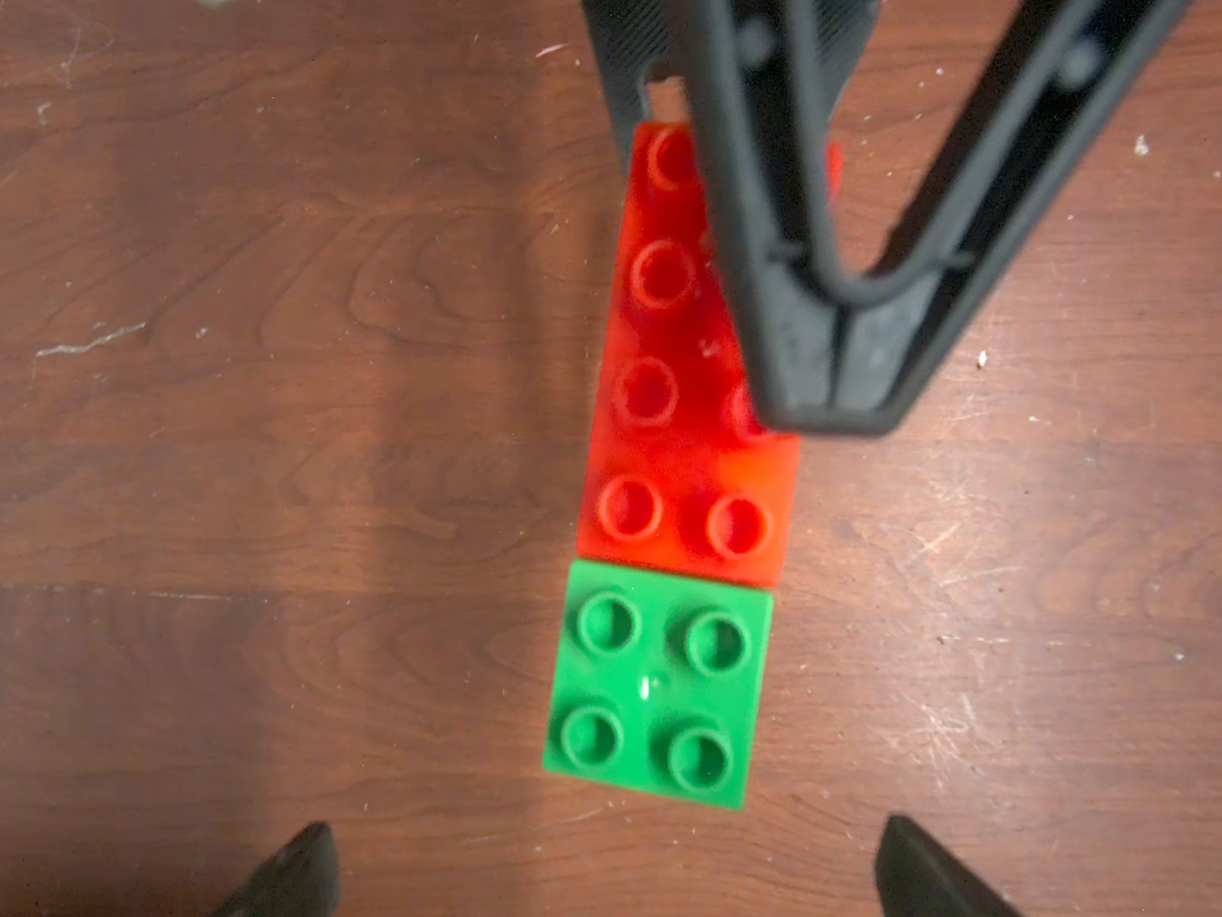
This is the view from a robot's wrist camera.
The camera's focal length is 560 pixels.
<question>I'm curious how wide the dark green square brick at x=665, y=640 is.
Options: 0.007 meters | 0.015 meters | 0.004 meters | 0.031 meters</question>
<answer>0.031 meters</answer>
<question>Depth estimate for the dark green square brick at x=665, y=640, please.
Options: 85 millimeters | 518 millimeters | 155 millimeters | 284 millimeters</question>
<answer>85 millimeters</answer>
